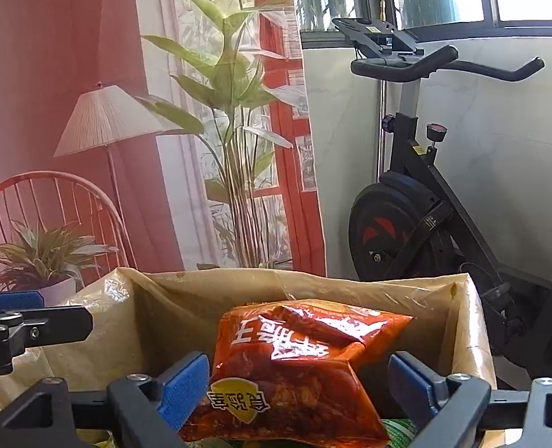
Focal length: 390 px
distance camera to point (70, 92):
27 inches.
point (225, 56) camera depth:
33 inches.
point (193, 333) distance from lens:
12 inches.
